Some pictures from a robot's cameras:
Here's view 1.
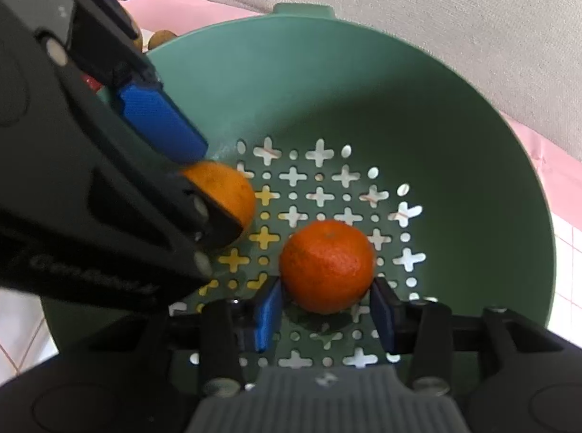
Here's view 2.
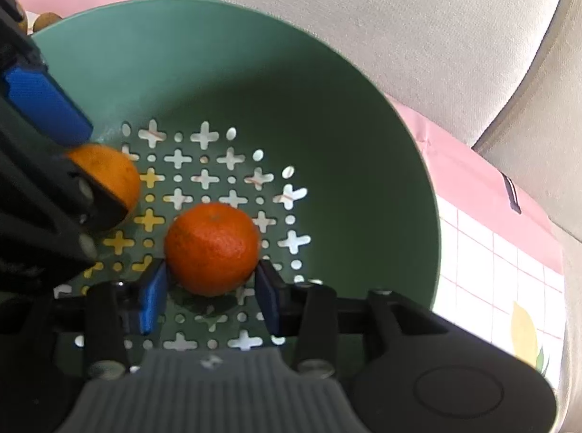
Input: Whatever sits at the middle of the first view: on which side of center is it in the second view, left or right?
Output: left
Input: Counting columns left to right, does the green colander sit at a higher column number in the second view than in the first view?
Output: no
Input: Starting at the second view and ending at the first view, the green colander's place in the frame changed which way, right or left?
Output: right
